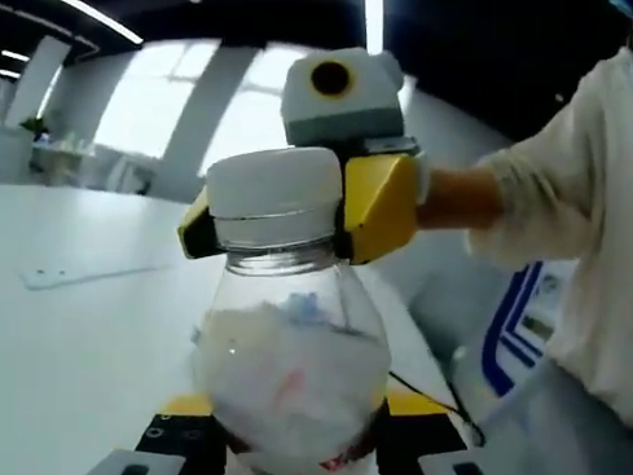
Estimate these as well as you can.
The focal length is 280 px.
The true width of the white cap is 2.4cm.
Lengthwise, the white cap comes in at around 3.5cm.
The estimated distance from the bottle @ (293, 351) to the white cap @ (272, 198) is 3.8cm.
